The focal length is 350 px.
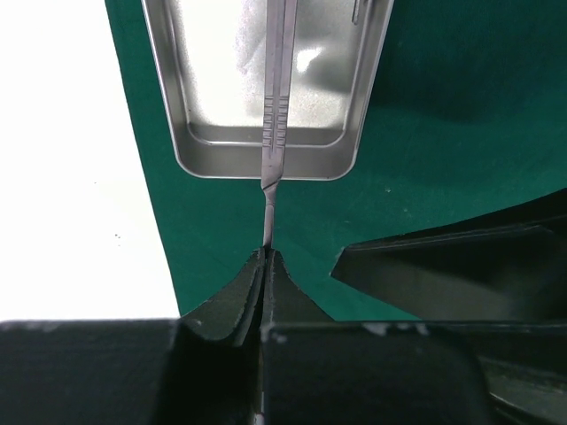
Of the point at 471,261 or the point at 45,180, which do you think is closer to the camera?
the point at 471,261

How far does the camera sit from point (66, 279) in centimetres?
29.6

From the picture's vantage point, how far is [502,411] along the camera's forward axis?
0.081 metres

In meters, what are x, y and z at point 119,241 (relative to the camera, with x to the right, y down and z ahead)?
(-0.122, 0.019, 0.260)

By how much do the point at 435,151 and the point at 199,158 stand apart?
134mm

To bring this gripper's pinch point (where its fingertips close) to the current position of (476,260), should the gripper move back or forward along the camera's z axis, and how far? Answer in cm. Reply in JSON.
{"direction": "back", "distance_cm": 3.6}

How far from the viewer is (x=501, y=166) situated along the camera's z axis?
21.0 cm

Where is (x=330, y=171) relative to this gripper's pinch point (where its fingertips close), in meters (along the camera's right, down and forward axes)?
(0.030, -0.041, 0.032)

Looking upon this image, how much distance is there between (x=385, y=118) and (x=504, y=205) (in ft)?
0.383

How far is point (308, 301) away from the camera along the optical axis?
0.090 metres

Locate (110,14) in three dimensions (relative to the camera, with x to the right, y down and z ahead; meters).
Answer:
(-0.074, -0.088, 0.149)

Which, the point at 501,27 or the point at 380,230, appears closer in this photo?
the point at 501,27

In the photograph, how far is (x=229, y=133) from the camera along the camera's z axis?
193 millimetres

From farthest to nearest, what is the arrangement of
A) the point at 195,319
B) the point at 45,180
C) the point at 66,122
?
the point at 45,180 → the point at 66,122 → the point at 195,319

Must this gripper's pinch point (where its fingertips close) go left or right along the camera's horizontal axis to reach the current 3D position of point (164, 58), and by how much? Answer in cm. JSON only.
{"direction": "left", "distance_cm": 4.6}

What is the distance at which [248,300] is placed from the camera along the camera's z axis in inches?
3.54

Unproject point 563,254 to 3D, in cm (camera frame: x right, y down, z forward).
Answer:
(8.4, 1.1, 10.3)

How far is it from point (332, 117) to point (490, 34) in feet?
0.261

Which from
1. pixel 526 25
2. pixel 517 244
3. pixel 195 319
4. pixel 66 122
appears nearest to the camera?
pixel 195 319

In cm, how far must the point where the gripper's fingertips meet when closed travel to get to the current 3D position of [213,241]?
11.8

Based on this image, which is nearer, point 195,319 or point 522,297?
point 195,319

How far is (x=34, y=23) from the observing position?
15.2 centimetres

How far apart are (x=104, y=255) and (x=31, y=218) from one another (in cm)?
5.6

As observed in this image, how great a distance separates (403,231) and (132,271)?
0.218 m

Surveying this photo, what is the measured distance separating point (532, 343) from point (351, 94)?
0.450 ft

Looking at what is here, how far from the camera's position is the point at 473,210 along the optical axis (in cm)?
23.7

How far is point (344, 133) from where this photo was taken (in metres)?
0.193
